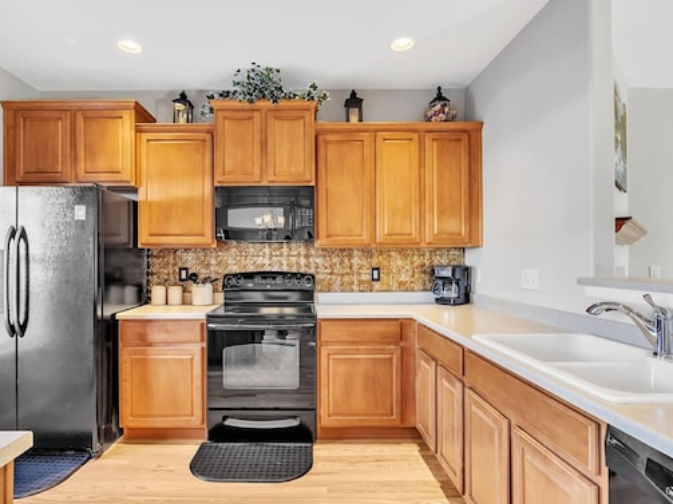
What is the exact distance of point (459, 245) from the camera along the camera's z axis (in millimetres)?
3163

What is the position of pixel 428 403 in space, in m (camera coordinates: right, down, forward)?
(0.54, 0.89, 2.44)

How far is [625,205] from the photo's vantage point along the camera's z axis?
8.15ft

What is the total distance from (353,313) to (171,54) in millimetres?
2117

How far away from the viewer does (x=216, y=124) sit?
2.89m

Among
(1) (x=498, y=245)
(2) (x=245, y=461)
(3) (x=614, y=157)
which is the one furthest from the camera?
(1) (x=498, y=245)

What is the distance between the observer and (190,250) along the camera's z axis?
3.23 m

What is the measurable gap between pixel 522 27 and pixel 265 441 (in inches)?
119

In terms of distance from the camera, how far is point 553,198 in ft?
7.44

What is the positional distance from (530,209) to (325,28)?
1.60 meters

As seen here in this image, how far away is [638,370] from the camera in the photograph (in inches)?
61.4

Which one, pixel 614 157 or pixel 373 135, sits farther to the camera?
pixel 373 135

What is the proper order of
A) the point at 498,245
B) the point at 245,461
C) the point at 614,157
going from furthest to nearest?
the point at 498,245 > the point at 245,461 > the point at 614,157

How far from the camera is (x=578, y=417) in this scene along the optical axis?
47.0 inches

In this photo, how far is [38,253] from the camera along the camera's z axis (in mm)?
2355

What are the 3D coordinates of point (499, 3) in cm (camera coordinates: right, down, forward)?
(86, -132, 225)

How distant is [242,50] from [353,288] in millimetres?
1918

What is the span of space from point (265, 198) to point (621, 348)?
2.24 metres

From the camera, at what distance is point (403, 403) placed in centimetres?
273

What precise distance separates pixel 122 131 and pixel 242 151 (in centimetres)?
89

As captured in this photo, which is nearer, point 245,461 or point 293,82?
point 245,461

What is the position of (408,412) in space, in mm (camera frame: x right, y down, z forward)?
(469, 1064, 2726)

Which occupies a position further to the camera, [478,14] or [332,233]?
[332,233]
